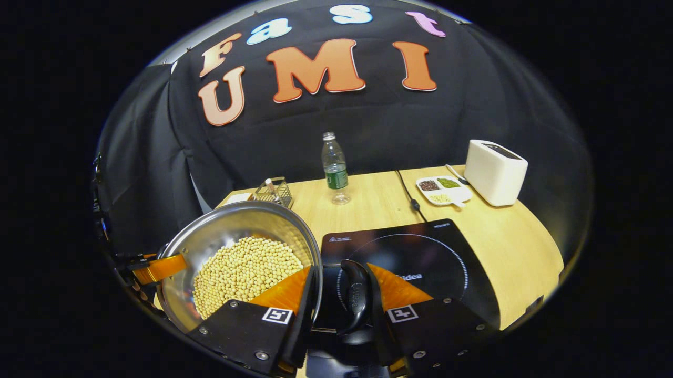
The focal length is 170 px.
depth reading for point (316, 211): 47.8 centimetres
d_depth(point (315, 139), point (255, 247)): 40.8 centimetres
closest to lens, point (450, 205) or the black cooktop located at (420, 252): the black cooktop located at (420, 252)
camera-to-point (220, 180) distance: 79.6 centimetres
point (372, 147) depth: 64.0 centimetres
